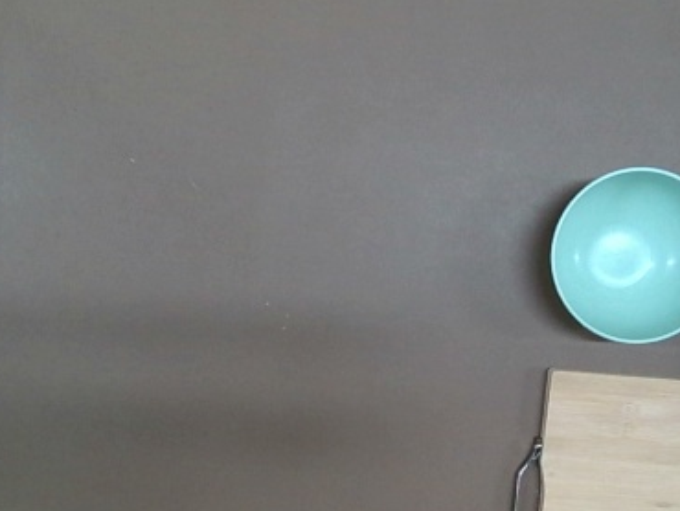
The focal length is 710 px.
The point at (449,190) is at a depth of 58.6 cm.
Relative to the camera, the point at (454,381) sits at a depth of 58.6 cm.
The camera sees the point at (355,471) at a depth of 59.4 cm.
The point at (127,340) appears at a camera distance of 61.1 cm.
The range from the camera to the point at (658,353) is 57.1 cm.
The point at (171,420) lies at roughly 60.8 cm from the camera.
Measured point to point, the point at (171,420) and the point at (563,171) are 38.8 cm apart.
From where the picture was taken, the point at (563,171) is about 57.7 cm away.
